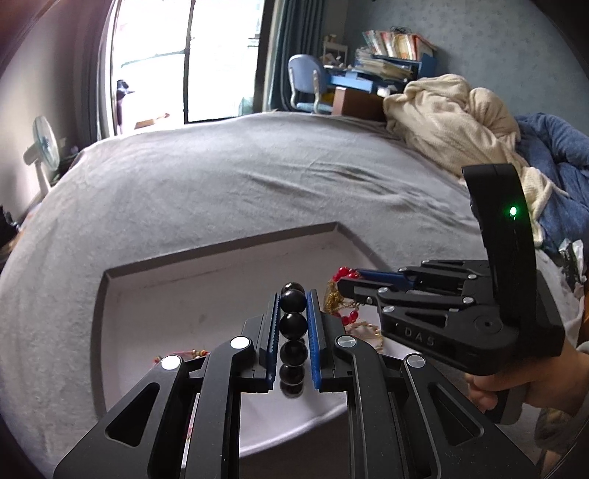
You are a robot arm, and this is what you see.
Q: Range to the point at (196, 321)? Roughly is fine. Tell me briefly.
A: It's 0.19 m away.
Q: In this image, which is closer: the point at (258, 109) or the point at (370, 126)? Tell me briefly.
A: The point at (370, 126), I think.
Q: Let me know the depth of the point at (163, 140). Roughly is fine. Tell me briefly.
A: It's roughly 0.60 m from the lens.
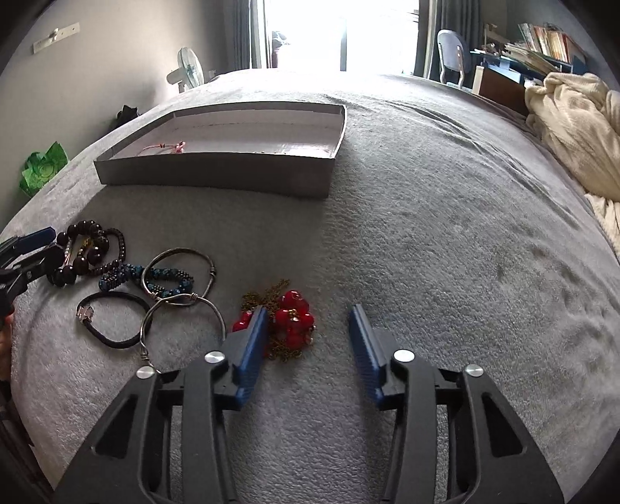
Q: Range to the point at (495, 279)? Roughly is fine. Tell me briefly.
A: It's 0.13 m away.
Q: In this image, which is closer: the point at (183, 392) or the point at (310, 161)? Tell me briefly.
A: The point at (183, 392), I think.
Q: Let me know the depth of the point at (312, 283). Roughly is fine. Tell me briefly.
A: It's roughly 0.13 m from the lens.
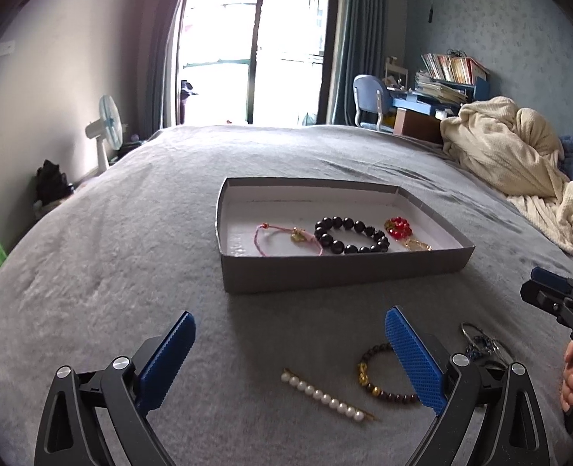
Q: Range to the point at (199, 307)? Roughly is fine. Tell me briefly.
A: It's 0.17 m away.
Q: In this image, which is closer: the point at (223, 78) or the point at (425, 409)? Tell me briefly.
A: The point at (425, 409), I think.
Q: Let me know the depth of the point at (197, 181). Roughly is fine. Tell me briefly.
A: It's roughly 0.40 m from the lens.
